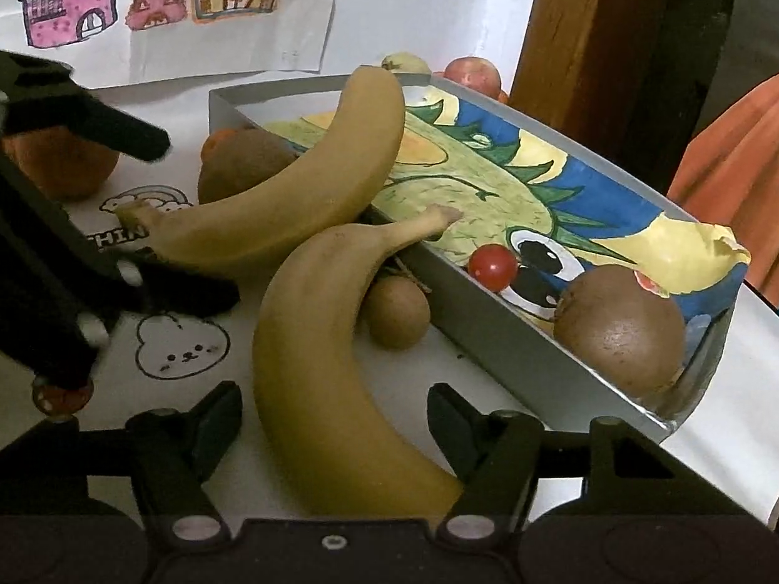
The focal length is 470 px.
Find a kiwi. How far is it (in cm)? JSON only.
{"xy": [617, 332], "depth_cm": 15.4}
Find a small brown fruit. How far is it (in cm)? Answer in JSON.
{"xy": [395, 313], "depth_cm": 18.5}
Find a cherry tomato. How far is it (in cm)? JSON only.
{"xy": [492, 269], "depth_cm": 21.0}
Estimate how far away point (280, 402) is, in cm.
13.6
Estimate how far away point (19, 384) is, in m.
0.151
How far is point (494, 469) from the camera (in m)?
0.072
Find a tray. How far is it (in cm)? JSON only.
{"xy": [517, 363], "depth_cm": 17.0}
